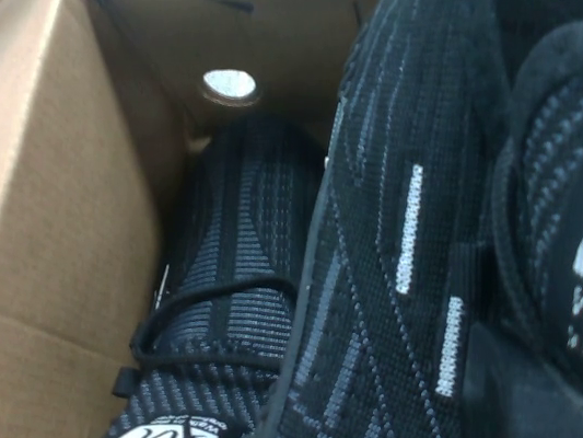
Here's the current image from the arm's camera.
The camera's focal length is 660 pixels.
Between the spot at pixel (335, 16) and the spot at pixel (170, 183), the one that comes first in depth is the spot at pixel (335, 16).
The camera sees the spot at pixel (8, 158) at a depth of 22.1 cm.
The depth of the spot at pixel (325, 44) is 27.5 cm.
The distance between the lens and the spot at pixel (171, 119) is 32.6 cm.
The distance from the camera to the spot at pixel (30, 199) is 22.5 cm.
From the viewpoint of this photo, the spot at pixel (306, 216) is 26.7 cm away.
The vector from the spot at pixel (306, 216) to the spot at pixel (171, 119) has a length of 10.0 cm.
